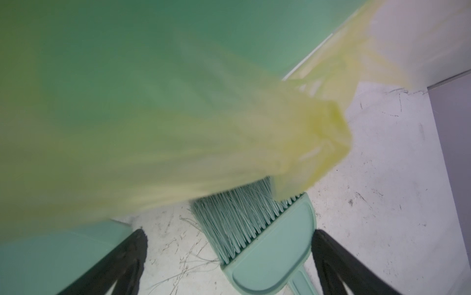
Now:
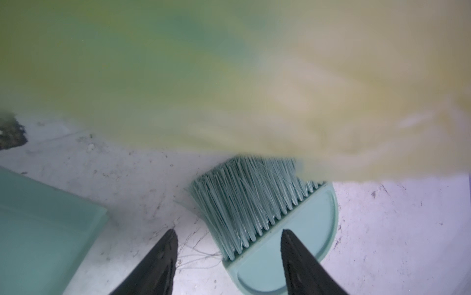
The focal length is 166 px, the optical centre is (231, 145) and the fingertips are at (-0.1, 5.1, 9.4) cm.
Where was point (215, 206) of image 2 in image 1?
[211, 221]
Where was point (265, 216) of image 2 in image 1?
[252, 227]
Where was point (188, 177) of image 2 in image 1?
[190, 200]
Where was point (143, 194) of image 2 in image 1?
[157, 215]
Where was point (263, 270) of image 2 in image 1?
[255, 271]
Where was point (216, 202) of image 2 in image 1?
[211, 217]
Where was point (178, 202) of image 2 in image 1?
[183, 220]
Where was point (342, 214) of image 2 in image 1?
[322, 221]
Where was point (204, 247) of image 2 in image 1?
[205, 255]
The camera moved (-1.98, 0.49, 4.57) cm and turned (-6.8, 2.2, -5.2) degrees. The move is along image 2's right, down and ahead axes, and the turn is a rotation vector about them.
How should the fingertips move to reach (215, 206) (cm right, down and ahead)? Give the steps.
Same point in image 1: (211, 221)
Lens distortion: small
With the camera's turn undone = (211, 221) rotated by (6.8, -2.2, 5.2) degrees = (200, 196)
Disparity in x = 200 - 215 = -15 px
Pixels from centre = 200 - 231 = -31 px
Depth = (focal length · move right - pixels from centre · move ahead) / disparity = (166 · (-1.98) - (-31) · 4.57) / (-15) = (-328.68 - (-141.67)) / (-15) = -187.01 / (-15) = 12.5 cm
Right of the camera ≈ -1.1 cm
Down from the camera ≈ 4.3 cm
Offset = (right, down, depth) - fingertips = (-1.1, 4.3, 12.5) - (-0.1, 5.1, 9.4) = (-1.0, -0.8, 3.1) cm
Between the fingers? no
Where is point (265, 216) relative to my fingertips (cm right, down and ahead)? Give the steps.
Same point in image 1: (252, 227)
Lens distortion: small
With the camera's turn undone = (252, 227) rotated by (6.8, -2.2, 5.2) degrees = (238, 205)
Disparity in x = 238 - 265 = -27 px
Pixels from centre = 238 - 231 = 7 px
Depth = (focal length · move right - pixels from centre · move ahead) / disparity = (166 · (-1.98) - 7 · 4.57) / (-27) = (-328.68 - 31.99) / (-27) = -360.67 / (-27) = 13.4 cm
Right of the camera ≈ 2.8 cm
Down from the camera ≈ 5.4 cm
Offset = (right, down, depth) - fingertips = (2.8, 5.4, 13.4) - (-0.1, 5.1, 9.4) = (2.9, 0.3, 4.0) cm
Between the fingers? no
